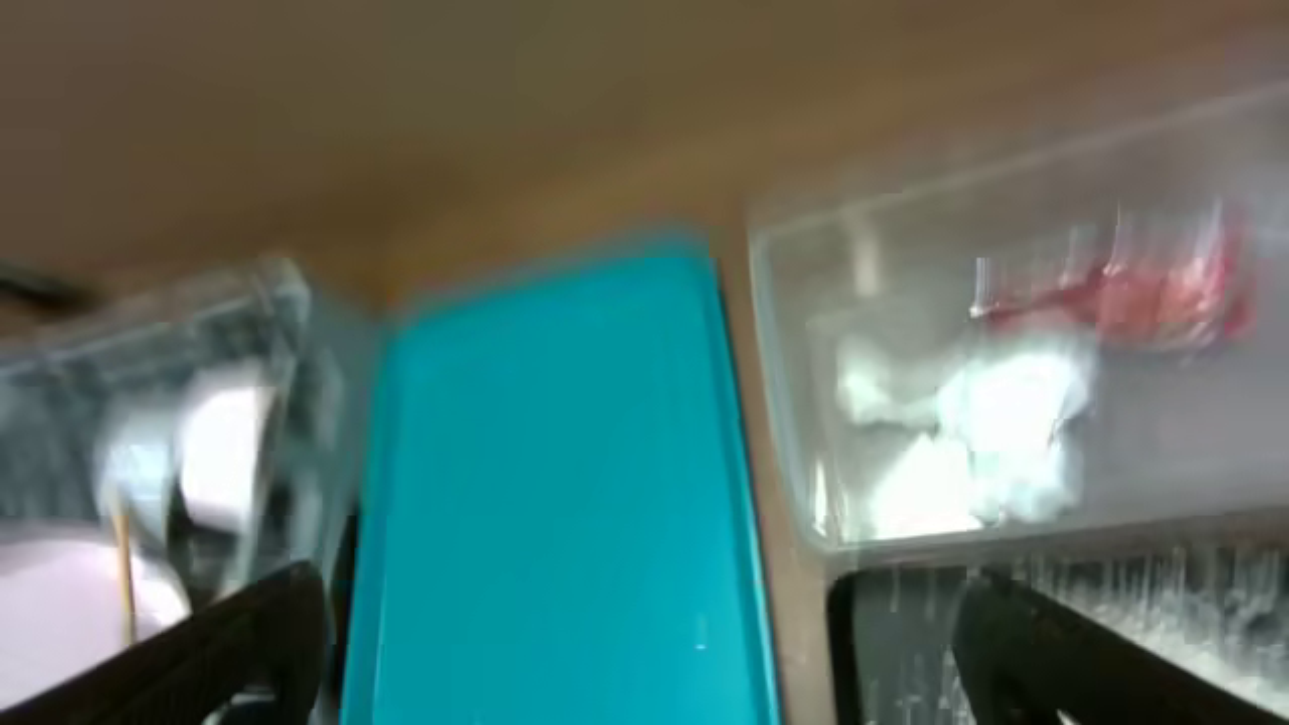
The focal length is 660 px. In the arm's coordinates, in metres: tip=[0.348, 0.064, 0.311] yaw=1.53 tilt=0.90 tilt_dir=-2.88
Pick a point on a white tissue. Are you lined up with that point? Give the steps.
White tissue: pixel (967, 423)
Spot straight below the gripper: (840, 637)
Offset right in the picture ~ 0.084 m
Offset up in the picture ~ 0.111 m
Picture right, in the arm's axes = (cos(yaw), sin(yaw)) = (cos(1.53), sin(1.53)) = (0.041, 0.999)
Picture up, in the arm's axes = (-sin(yaw), cos(yaw)) = (-0.999, 0.041)
Move = offset right * picture right + offset up * picture up = 0.084 * (0.041, 0.999) + 0.111 * (-0.999, 0.041) = (-0.107, 0.088) m
New position = tip + move = (0.348, 0.064) + (-0.107, 0.088) = (0.241, 0.152) m
Distance to move = sqrt((-0.107)**2 + 0.088**2) = 0.139 m
Lined up (within 0.02 m)? 0.139 >= 0.02, so no
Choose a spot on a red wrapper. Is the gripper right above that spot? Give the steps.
Red wrapper: pixel (1128, 293)
Spot straight below the gripper: (840, 637)
Offset right in the picture ~ 0.176 m
Offset up in the picture ~ 0.174 m
Picture right, in the arm's axes = (cos(yaw), sin(yaw)) = (cos(1.53), sin(1.53)) = (0.041, 0.999)
Picture up, in the arm's axes = (-sin(yaw), cos(yaw)) = (-0.999, 0.041)
Move = offset right * picture right + offset up * picture up = 0.176 * (0.041, 0.999) + 0.174 * (-0.999, 0.041) = (-0.167, 0.183) m
New position = tip + move = (0.348, 0.064) + (-0.167, 0.183) = (0.181, 0.247) m
Distance to move = sqrt((-0.167)**2 + 0.183**2) = 0.248 m
Lined up (within 0.02 m)? 0.248 >= 0.02, so no
